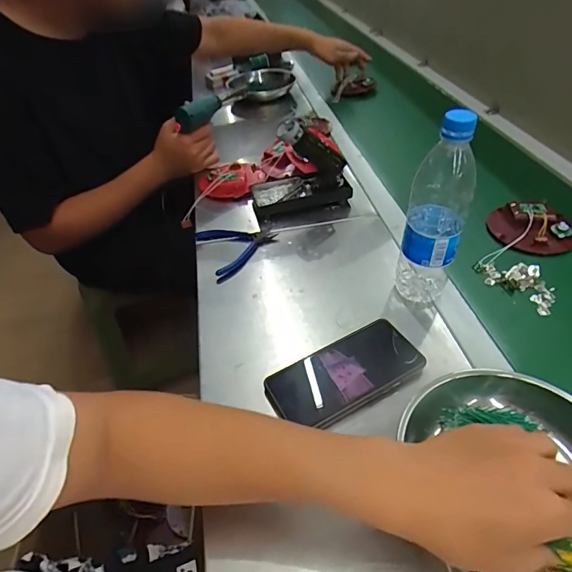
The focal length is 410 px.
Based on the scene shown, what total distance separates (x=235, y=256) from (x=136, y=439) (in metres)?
0.354

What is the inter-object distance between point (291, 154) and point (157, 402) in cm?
54.7

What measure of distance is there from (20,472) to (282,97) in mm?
1067

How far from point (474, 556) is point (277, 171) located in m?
0.663

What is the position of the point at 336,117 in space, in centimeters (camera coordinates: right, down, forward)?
(14.0, -46.7, 114.6)

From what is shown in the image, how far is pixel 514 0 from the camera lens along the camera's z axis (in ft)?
2.477

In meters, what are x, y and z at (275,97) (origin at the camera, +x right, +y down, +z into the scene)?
(-0.028, -0.497, 1.091)

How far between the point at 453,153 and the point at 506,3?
585 millimetres

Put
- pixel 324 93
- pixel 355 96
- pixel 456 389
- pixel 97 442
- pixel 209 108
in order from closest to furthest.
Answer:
pixel 97 442 < pixel 456 389 < pixel 209 108 < pixel 355 96 < pixel 324 93

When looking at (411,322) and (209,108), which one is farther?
(209,108)

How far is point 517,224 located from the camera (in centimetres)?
61.5

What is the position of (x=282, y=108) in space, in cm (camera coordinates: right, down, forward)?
(-0.8, -48.5, 113.0)

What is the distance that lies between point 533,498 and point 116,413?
295 millimetres

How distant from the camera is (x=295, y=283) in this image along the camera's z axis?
56.9cm

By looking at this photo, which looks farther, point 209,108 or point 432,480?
point 209,108

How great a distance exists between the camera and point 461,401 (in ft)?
1.308

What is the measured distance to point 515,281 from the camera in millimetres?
542

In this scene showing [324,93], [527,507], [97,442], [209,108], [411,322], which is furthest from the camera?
[324,93]

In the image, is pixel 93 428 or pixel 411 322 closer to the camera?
pixel 93 428

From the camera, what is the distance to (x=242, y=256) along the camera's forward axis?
2.023ft

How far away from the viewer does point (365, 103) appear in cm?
112.7

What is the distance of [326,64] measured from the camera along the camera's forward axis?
1.153 meters

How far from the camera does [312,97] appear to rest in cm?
115.3
